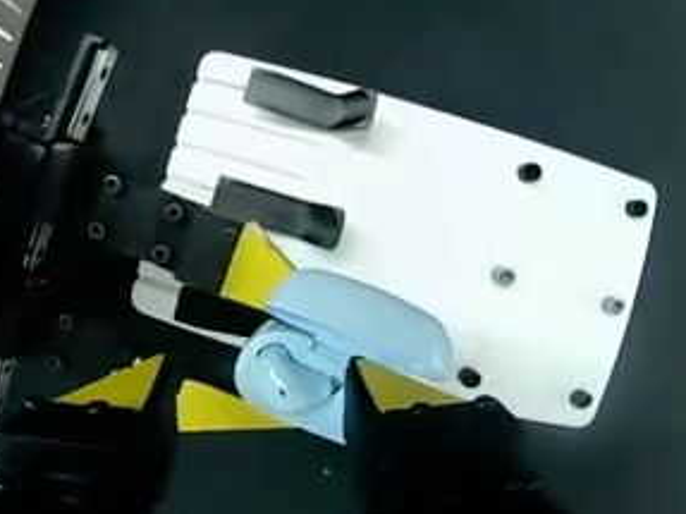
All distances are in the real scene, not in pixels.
(1) Distance of the spot at pixel (531, 441) relative to the spot at pixel (431, 426)? No need to be exact.
Solution: 25 cm.
(2) Given the spot at pixel (252, 252) and the spot at pixel (531, 441), return the one farther from the camera.
Solution: The spot at pixel (531, 441).
(3) What is the distance between the camera and the spot at pixel (431, 426)? No need to be exact.
Solution: 9 cm.
(4) For the spot at pixel (199, 127) and the spot at pixel (158, 204), which is farther from the camera?
Solution: The spot at pixel (199, 127).
(5) Distance of the spot at pixel (495, 450) from the lens? No need to be exact.
Solution: 9 cm.
(6) The spot at pixel (288, 402) is how far from the camera? No need to be exact.
Solution: 12 cm.
